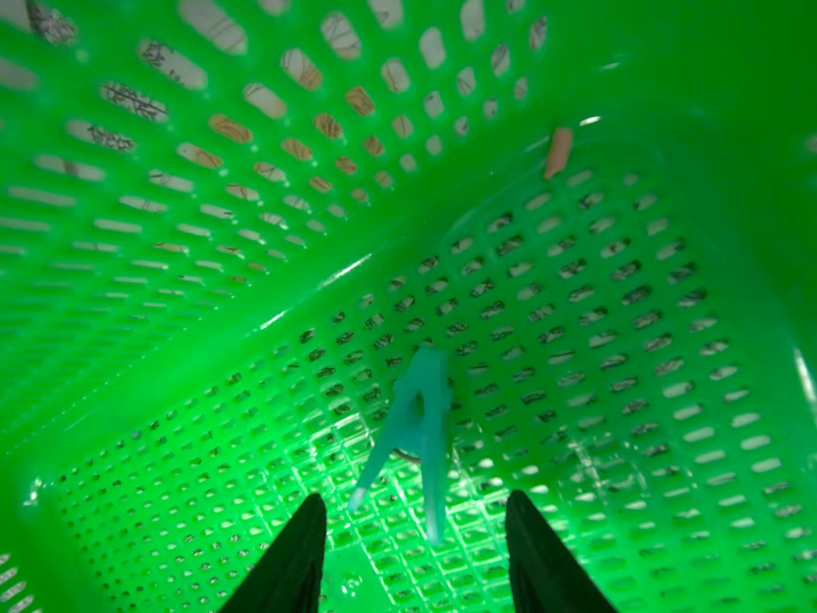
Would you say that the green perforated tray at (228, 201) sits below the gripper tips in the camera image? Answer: No.
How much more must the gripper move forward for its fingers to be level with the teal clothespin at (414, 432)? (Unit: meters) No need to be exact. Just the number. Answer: 0.02
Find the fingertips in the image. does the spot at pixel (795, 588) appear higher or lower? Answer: Lower.
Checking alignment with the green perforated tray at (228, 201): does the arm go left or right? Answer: left
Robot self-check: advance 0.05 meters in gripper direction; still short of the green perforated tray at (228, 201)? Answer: No.
